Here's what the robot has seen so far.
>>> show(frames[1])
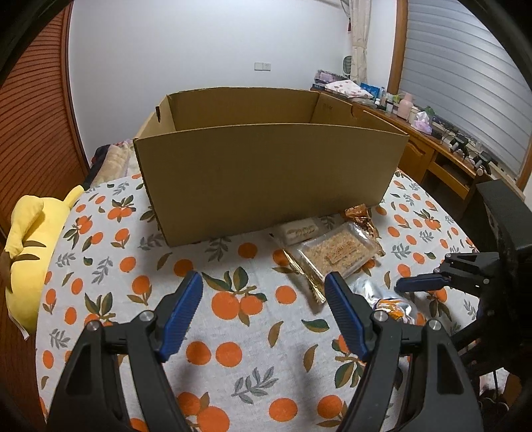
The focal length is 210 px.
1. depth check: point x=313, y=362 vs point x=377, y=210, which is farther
Point x=377, y=210
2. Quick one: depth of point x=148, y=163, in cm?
About 13.0 cm
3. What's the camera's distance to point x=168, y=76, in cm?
About 134.3 cm
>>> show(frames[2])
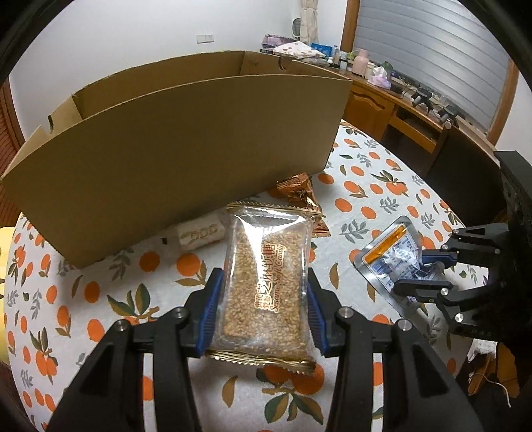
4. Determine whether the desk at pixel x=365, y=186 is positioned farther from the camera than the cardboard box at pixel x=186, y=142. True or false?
True
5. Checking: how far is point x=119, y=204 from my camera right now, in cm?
About 12.0 cm
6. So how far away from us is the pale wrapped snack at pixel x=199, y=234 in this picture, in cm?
About 15.8 cm
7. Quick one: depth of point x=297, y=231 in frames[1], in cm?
About 21.3 cm
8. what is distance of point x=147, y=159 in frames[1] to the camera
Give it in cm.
About 12.8 cm
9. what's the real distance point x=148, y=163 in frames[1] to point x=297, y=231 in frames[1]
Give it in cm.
About 15.6 cm
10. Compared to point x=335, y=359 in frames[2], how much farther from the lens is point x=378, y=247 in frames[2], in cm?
About 5.3 cm
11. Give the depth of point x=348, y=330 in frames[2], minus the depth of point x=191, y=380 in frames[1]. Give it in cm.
-4.4 cm
